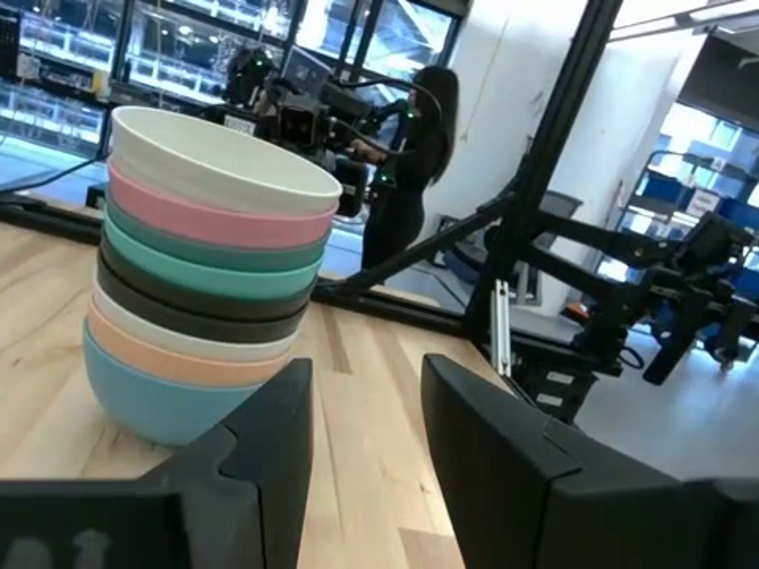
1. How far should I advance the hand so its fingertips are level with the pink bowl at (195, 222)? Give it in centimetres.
16.9 cm.
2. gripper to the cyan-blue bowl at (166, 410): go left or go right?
Left.
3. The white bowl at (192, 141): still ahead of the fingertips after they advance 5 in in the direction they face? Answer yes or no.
Yes.
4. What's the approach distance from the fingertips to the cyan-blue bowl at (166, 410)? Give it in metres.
0.184 m.
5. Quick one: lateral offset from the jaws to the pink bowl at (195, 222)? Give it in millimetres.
Left: 76 mm.
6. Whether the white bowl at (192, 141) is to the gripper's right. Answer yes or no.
No.
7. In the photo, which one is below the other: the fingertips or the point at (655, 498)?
The point at (655, 498).
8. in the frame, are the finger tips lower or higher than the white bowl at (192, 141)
Lower.
